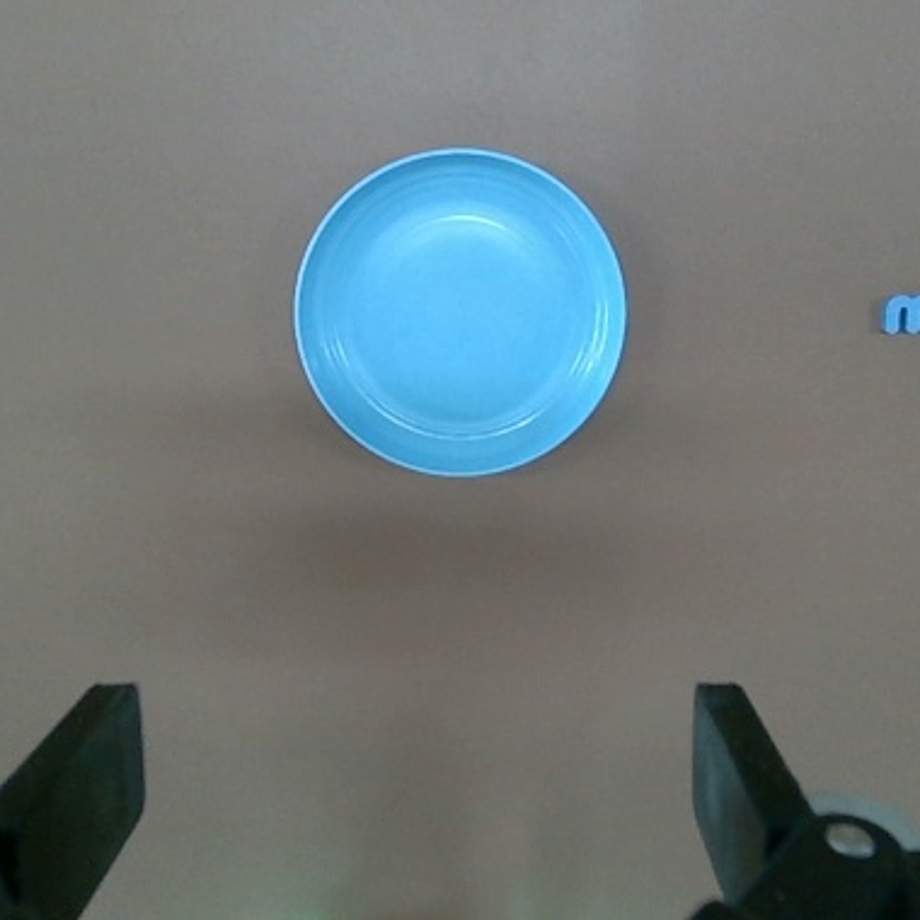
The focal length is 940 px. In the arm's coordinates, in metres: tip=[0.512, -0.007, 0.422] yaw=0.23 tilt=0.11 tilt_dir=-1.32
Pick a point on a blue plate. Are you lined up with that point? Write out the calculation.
Blue plate: at (458, 291)
Spot straight below the gripper: (461, 314)
Error right in the picture ~ -0.001 m
Error up in the picture ~ 0.014 m
Picture right, in the arm's axes = (cos(yaw), sin(yaw)) = (cos(0.23), sin(0.23)) = (0.974, 0.228)
Picture up, in the arm's axes = (-sin(yaw), cos(yaw)) = (-0.228, 0.974)
Move = error right * picture right + error up * picture up = -0.001 * (0.974, 0.228) + 0.014 * (-0.228, 0.974) = (-0.004, 0.013) m
New position = tip + move = (0.512, -0.007) + (-0.004, 0.013) = (0.508, 0.006) m
Distance to move = sqrt((-0.004)**2 + 0.013**2) = 0.014 m
Lined up (within 0.02 m)? 0.014 < 0.02, so yes
